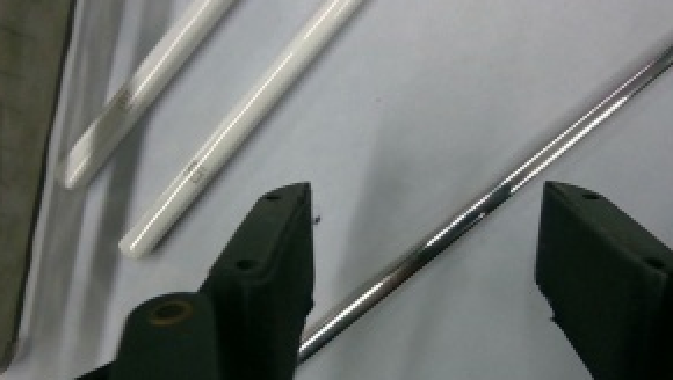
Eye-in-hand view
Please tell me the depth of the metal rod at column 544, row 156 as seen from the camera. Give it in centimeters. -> 12.3 cm
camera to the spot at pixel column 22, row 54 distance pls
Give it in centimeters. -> 12.6 cm
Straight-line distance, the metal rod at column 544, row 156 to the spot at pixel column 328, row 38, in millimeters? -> 63 mm
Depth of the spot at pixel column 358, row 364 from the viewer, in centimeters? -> 14.1 cm
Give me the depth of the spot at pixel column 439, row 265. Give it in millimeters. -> 133 mm
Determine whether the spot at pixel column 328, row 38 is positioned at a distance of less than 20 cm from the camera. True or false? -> true
